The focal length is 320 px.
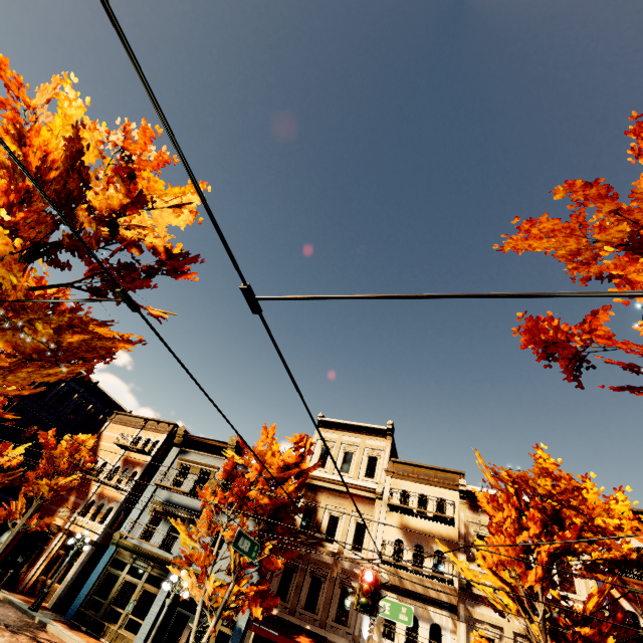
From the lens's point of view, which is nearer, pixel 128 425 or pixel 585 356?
pixel 585 356

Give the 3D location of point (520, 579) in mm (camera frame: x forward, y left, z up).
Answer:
(11102, -6886, -8899)

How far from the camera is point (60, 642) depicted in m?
14.4

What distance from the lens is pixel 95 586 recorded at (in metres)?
18.6

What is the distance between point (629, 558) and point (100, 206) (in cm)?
1761

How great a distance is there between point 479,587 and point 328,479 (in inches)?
384

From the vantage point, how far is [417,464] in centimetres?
1902

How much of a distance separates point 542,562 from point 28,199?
1582 centimetres

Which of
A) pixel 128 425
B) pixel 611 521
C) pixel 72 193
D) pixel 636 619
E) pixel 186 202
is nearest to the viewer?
pixel 72 193

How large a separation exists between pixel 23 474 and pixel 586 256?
37.4m

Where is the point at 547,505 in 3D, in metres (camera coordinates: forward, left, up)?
(10.91, -7.66, -6.26)

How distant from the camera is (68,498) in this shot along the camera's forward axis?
23844mm

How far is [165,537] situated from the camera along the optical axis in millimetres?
18500

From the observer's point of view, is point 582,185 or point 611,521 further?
point 611,521

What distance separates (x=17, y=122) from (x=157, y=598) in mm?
21850

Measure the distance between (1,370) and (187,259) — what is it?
142 inches

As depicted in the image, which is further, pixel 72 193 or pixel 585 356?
pixel 72 193

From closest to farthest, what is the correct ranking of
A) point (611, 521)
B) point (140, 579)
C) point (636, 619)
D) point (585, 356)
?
1. point (585, 356)
2. point (611, 521)
3. point (636, 619)
4. point (140, 579)

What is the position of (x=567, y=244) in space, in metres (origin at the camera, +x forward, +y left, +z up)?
(5.68, -4.34, 1.36)

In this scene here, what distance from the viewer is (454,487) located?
1792 cm

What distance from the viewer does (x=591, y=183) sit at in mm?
4594

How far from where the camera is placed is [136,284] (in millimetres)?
6957

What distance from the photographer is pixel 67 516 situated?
22.3m
